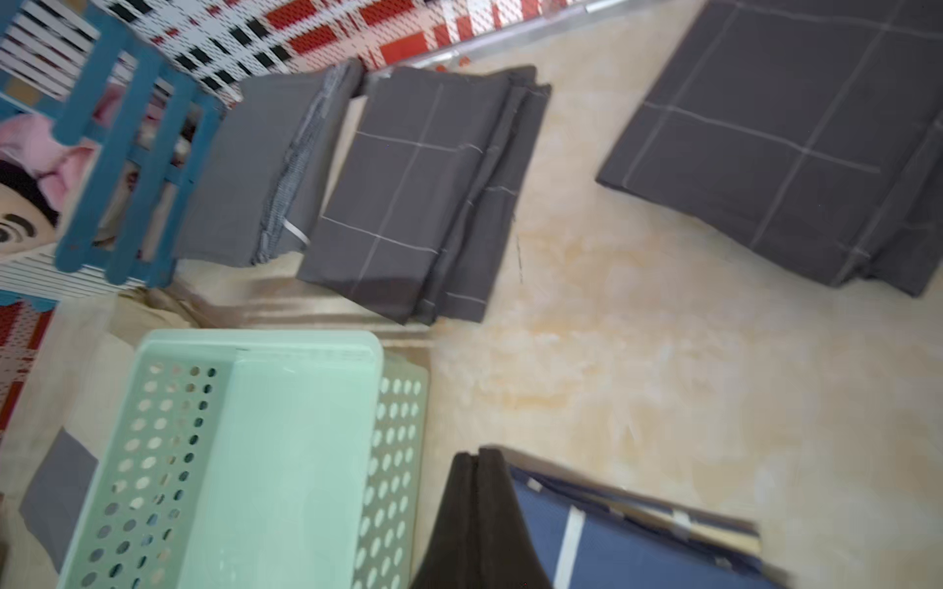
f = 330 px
Between the pale mint-green basket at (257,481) and the cloth at (414,226), the end effector is closest to the cloth.
